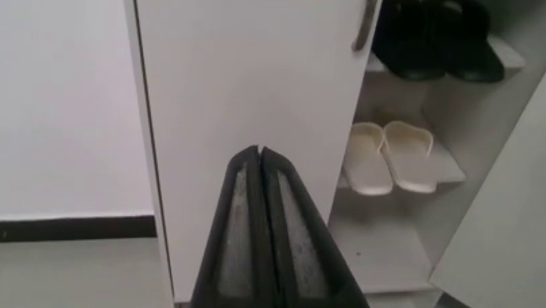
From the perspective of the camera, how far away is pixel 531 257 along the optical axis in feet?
2.483

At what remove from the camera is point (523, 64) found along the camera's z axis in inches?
26.68

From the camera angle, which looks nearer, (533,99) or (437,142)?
(533,99)

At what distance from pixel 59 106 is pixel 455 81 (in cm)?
74.8

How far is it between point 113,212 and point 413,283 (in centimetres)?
69.7

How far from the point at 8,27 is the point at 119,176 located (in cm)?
38.2

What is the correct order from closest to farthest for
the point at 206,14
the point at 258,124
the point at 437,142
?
the point at 206,14 → the point at 258,124 → the point at 437,142

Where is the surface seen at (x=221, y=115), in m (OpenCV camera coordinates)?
(-0.066, -0.048, 0.554)

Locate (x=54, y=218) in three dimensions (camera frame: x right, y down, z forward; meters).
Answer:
(-0.535, 0.155, 1.026)

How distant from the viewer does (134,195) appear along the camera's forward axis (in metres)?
1.028

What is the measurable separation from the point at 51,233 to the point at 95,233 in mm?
106

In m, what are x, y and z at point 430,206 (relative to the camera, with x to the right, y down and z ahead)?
(0.318, 0.107, 0.942)

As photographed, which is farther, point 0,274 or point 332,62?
point 0,274

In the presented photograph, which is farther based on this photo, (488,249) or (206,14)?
(488,249)

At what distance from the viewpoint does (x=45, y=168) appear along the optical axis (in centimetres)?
93.7

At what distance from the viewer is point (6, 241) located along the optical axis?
1040 millimetres

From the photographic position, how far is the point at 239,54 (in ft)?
1.657

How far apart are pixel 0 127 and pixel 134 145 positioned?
0.271 metres

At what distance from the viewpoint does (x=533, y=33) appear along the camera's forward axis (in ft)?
2.174

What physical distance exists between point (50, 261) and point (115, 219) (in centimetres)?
19.1

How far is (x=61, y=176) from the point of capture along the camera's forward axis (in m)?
0.958

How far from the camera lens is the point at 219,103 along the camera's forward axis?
1.775 ft

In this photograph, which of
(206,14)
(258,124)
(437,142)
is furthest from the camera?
(437,142)
